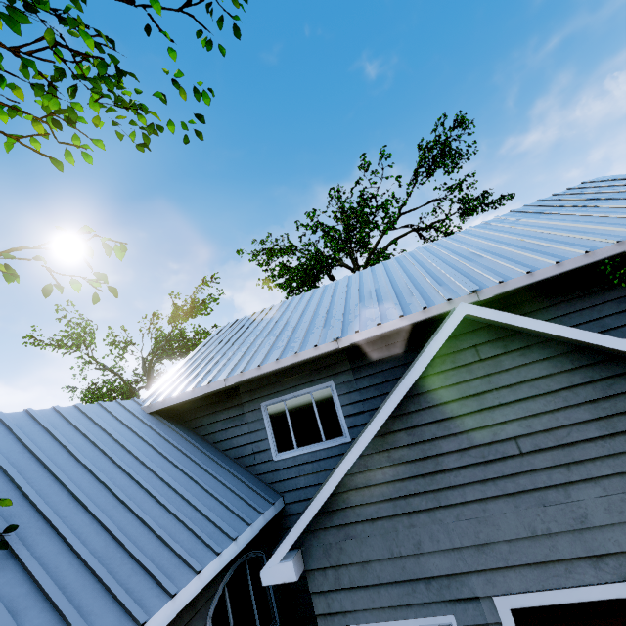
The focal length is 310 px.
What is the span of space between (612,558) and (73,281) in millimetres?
6381

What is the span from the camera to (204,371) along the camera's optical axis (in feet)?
29.6

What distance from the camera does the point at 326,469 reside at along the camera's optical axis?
7.17m

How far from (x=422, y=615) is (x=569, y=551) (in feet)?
5.89

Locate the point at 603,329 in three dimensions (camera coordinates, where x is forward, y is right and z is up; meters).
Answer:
(5.98, 5.54, -0.31)

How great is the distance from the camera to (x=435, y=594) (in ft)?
11.9

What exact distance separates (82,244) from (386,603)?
540cm

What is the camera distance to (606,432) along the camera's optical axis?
3406mm

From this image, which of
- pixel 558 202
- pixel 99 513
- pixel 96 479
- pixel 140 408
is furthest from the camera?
pixel 558 202

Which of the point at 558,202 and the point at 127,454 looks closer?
the point at 127,454

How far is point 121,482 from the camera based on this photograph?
18.4 feet

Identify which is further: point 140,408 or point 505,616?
point 140,408

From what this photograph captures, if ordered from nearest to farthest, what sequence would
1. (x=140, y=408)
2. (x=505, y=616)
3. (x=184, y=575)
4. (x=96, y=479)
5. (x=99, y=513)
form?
(x=505, y=616)
(x=184, y=575)
(x=99, y=513)
(x=96, y=479)
(x=140, y=408)

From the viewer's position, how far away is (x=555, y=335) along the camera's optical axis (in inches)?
139

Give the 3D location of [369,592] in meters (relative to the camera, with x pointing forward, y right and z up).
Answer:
(3.86, 0.69, -3.45)

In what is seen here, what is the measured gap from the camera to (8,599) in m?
3.36

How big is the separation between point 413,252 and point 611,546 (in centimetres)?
993

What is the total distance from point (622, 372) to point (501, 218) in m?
9.20

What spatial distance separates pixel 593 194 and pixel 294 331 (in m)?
9.56

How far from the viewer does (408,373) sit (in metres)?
3.88

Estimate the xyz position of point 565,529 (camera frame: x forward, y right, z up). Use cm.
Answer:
(336, 272, -233)

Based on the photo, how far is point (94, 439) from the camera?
248 inches

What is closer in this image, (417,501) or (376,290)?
(417,501)
